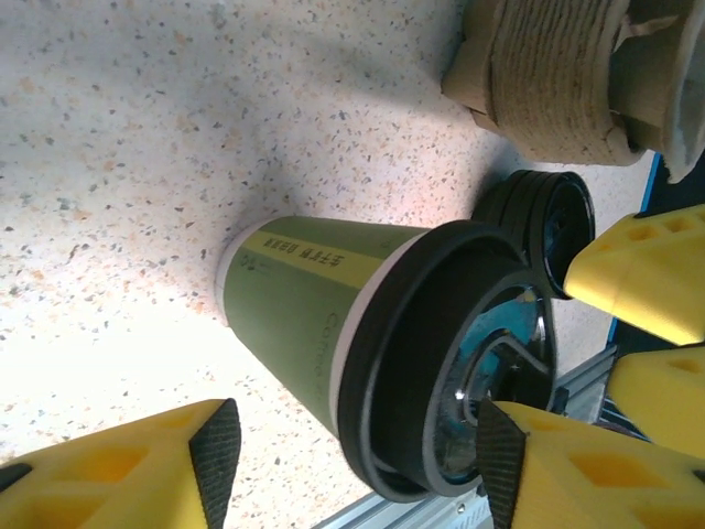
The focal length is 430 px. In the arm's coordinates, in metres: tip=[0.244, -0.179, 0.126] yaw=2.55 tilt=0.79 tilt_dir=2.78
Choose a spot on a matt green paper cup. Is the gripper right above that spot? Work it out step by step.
Matt green paper cup: at (360, 314)
Spot straight below the gripper: (160, 286)
Gap right in the image ≈ 0.019 m
Gap up in the image ≈ 0.014 m (measured parallel to the ground, though from here the point appears below the landing spot)
Image right, in the arm's axes = (cos(yaw), sin(yaw)) = (cos(2.55), sin(2.55)) = (-0.830, 0.558)
Image up, in the arm's axes = (-sin(yaw), cos(yaw)) = (-0.558, -0.830)
Move = gap right × image right + gap up × image up = 0.019 × (-0.830, 0.558) + 0.014 × (-0.558, -0.830) = (-0.024, -0.001) m
New position = tip + move = (0.244, -0.179) + (-0.024, -0.001) = (0.220, -0.180) m
Distance to move = √((-0.024)² + (-0.001)²) = 0.024 m
Lined up (within 0.02 m)? 0.024 ≥ 0.02, so no
